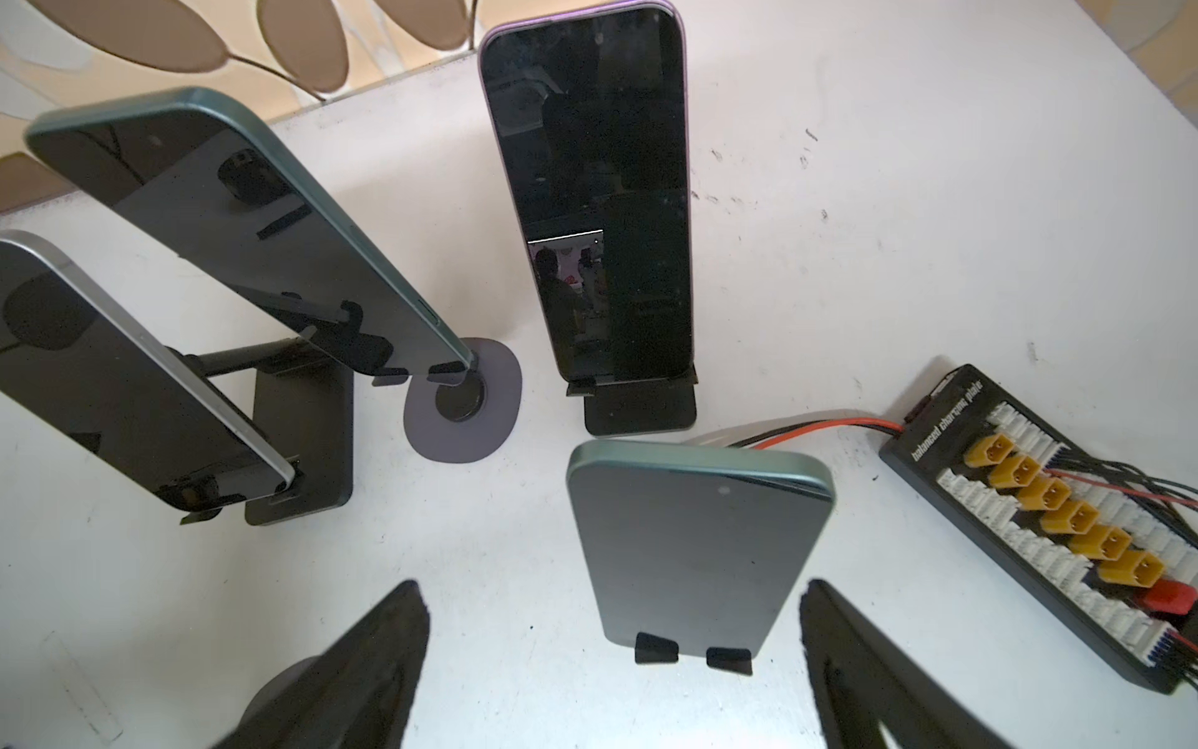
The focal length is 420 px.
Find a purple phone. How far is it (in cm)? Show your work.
Location: (590, 194)
Edge pixels: (513, 201), (687, 185)
Size in pixels = sqrt((687 - 513)**2 + (201 - 185)**2) = 175 px
True size ~ 6.9 cm
Distance = focal length * true size / size in pixels = 420 * 6.9 / 175 = 16.6 cm
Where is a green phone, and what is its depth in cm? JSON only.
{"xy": [693, 545], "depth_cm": 12.8}
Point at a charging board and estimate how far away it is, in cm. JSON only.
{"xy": [1069, 518], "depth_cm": 19.9}
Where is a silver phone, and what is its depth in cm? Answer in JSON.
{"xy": [117, 389], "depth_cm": 18.7}
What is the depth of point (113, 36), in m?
0.349
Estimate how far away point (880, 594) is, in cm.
22.1
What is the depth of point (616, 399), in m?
0.267
